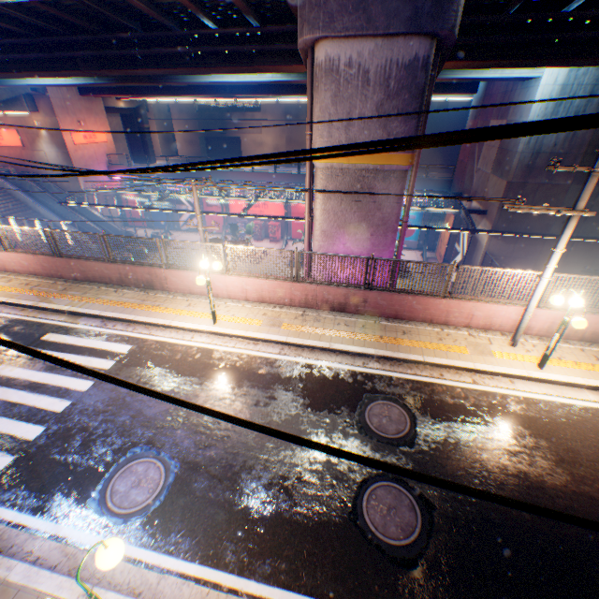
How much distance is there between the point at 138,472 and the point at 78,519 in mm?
1108

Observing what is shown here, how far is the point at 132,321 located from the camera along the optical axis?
10.5 m

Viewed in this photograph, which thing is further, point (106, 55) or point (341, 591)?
point (106, 55)

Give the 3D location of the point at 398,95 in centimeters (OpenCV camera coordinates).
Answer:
(283, -584, 859)

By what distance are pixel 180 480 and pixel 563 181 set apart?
22524mm

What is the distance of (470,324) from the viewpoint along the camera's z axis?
9.97 metres

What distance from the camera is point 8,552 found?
498 cm

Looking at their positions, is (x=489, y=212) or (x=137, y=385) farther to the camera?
(x=489, y=212)

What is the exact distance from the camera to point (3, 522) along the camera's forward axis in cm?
536

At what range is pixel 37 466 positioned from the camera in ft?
20.4

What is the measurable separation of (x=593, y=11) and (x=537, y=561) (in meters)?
15.2

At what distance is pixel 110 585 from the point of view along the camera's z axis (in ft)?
15.2

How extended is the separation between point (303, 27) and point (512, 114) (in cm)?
1560

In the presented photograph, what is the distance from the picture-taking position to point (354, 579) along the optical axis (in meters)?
4.73

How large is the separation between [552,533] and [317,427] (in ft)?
14.9

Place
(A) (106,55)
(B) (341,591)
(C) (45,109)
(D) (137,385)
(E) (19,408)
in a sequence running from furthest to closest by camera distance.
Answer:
1. (C) (45,109)
2. (A) (106,55)
3. (E) (19,408)
4. (B) (341,591)
5. (D) (137,385)

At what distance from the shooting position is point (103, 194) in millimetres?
34719

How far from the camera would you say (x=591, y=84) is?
14477 mm

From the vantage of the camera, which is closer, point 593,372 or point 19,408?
point 19,408

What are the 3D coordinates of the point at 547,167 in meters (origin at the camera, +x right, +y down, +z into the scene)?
(5.81, -3.10, 7.00)

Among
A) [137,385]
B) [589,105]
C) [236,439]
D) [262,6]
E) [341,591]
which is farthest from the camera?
[589,105]

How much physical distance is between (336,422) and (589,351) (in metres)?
8.29

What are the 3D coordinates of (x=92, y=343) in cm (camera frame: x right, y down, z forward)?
(-665, 143, 961)
